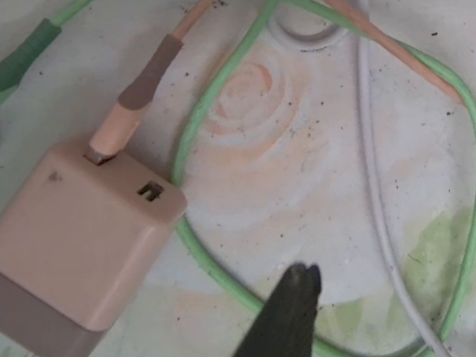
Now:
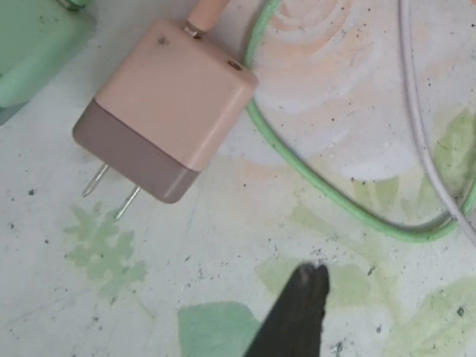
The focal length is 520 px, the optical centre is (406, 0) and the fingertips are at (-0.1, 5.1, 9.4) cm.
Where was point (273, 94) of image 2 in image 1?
[209, 210]
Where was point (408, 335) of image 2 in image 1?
out of view
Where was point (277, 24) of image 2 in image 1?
[212, 127]
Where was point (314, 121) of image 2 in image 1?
[259, 239]
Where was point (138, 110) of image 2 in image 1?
[27, 262]
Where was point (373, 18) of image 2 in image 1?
[327, 113]
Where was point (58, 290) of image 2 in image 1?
out of view
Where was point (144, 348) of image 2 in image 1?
out of view
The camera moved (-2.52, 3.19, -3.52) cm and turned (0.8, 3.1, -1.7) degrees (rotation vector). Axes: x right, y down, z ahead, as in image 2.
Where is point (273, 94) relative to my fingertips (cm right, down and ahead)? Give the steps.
Same point in image 1: (209, 210)
Lens distortion: small
Corrected for the turn = (209, 210) rotated by (-0.8, -3.1, 1.7) degrees = (168, 217)
Shift in y = 217 - 94 = 123 px
Pixels from centre = 217 - 0 = 217 px
Depth = (focal length * move down - pixels from centre * move ahead) / shift = (520 * 3.19 - 217 * (-3.52)) / 123 = (1658.8 - (-763.84)) / 123 = 2422.64 / 123 = 19.7 cm
Right of the camera ≈ -5.0 cm
Down from the camera ≈ 3.3 cm
From the fingertips = (right, down, depth) - fingertips = (-5.0, 3.3, 19.7) - (-0.1, 5.1, 9.4) = (-4.9, -1.8, 10.3) cm
If I closed now, would that point be between the fingertips? no
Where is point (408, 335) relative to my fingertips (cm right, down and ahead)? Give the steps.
Same point in image 1: out of view, so can't triangulate
Depth by eye ≈ 21.5 cm
Right of the camera ≈ 0.1 cm
Down from the camera ≈ 13.0 cm
From the fingertips = (right, down, depth) - fingertips = (0.1, 13.0, 21.5) - (-0.1, 5.1, 9.4) = (0.2, 7.9, 12.1) cm
If I closed now, would that point be between the fingertips? no
